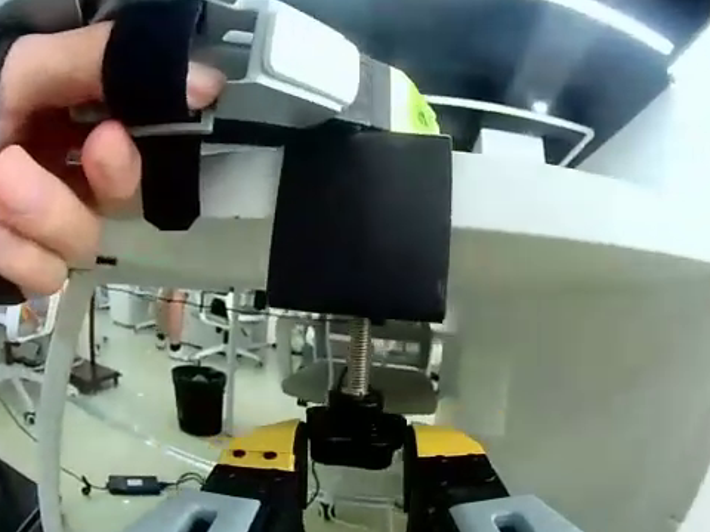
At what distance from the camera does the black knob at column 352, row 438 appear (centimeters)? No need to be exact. About 10 centimeters.
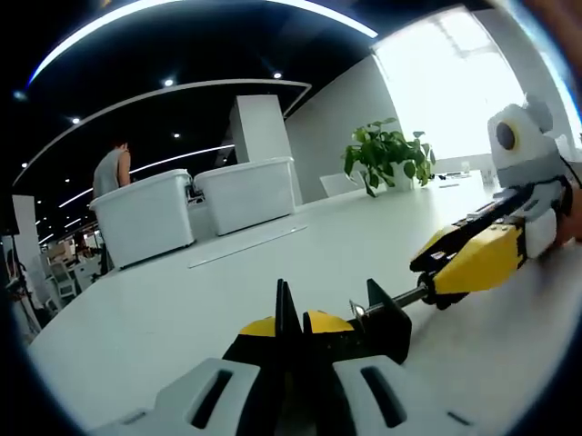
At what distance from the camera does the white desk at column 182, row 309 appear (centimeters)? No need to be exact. About 19 centimeters.
